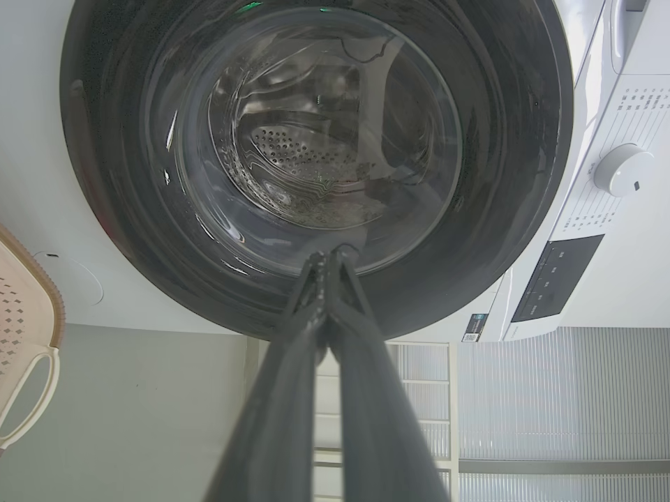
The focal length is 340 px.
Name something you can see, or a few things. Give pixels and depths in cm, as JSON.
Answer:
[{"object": "white round knob", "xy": [621, 170], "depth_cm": 37.1}, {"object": "dark glossy control panel", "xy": [556, 275], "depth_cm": 48.3}]

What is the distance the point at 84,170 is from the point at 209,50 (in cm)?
19.0

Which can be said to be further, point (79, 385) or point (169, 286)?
point (79, 385)

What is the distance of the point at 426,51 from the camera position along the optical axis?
0.996ft

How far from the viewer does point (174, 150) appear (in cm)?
37.7

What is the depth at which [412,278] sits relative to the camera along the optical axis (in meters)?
0.428

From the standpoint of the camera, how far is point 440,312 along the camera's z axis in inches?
17.00

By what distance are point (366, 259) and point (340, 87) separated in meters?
0.215

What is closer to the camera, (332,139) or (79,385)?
(332,139)

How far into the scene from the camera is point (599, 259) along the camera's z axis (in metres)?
0.482

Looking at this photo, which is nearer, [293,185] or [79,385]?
[293,185]

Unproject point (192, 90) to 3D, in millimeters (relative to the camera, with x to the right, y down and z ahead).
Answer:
(-149, -169, 350)

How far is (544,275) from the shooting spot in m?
0.478

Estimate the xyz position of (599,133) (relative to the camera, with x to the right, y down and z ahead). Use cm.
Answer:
(28.8, -12.8, 35.9)

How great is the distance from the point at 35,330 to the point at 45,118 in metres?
0.275

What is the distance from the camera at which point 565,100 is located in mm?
288

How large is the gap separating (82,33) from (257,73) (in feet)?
0.533

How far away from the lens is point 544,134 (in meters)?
0.310
